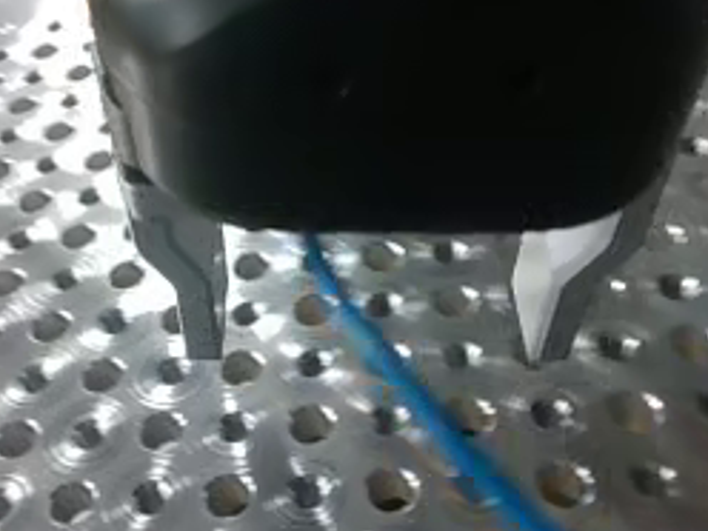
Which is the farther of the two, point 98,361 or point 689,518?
point 98,361

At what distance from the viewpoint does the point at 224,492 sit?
0.150 m

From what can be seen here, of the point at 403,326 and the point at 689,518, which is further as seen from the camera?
the point at 403,326

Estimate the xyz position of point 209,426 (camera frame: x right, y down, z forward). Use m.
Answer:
(-0.027, 0.030, 0.160)

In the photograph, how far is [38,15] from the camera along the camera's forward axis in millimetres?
280

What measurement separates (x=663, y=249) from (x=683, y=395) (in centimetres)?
3.7

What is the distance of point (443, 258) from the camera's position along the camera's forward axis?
0.186m

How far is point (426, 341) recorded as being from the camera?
170mm

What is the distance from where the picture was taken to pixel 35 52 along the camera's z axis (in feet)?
0.867

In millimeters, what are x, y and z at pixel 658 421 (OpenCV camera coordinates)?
(53, 27, 152)

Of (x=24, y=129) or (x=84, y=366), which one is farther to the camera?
(x=24, y=129)

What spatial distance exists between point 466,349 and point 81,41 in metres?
0.168

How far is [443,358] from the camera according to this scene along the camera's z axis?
0.166m

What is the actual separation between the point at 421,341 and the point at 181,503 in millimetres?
55

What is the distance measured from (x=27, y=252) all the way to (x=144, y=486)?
0.075 meters

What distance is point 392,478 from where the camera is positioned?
0.149 m

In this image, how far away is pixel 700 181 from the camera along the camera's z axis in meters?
0.194
